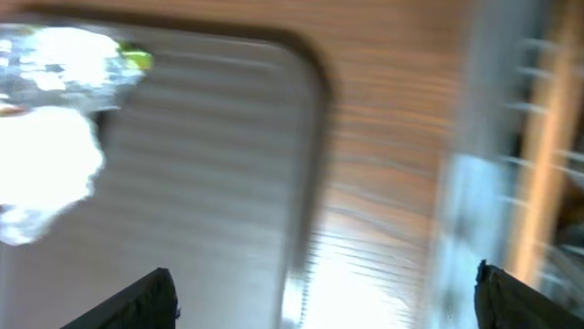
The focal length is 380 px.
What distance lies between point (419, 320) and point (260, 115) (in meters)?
0.180

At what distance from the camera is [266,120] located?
268mm

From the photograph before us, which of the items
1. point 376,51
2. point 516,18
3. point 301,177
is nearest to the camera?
point 516,18

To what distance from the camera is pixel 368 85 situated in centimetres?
24.6

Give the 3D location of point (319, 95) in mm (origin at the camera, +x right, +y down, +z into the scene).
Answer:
(20, -47, 257)

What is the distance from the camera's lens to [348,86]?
0.250m

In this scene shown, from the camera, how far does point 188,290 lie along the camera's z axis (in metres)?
0.304

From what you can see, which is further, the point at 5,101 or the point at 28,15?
the point at 28,15

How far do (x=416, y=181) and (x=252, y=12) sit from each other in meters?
0.162

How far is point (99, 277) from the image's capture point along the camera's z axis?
0.329 meters

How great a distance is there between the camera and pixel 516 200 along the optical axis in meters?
0.210

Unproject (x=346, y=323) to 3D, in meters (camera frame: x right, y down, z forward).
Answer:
(0.040, 0.115, 0.271)

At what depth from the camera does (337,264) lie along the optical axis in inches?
10.54

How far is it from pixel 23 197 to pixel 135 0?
0.559 ft

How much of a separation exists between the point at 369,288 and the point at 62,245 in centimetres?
26.3

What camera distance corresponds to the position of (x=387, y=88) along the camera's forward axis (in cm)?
24.3

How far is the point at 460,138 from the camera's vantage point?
231 millimetres

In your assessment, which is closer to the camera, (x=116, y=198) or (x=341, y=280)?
(x=341, y=280)

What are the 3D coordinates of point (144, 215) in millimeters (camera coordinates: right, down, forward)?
(-116, 41, 308)

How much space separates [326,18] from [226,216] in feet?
0.520

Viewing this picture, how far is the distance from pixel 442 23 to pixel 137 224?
0.885ft

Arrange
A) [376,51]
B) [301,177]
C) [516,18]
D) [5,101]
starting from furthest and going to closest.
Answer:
1. [5,101]
2. [301,177]
3. [376,51]
4. [516,18]

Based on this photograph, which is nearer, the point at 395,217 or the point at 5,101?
the point at 395,217
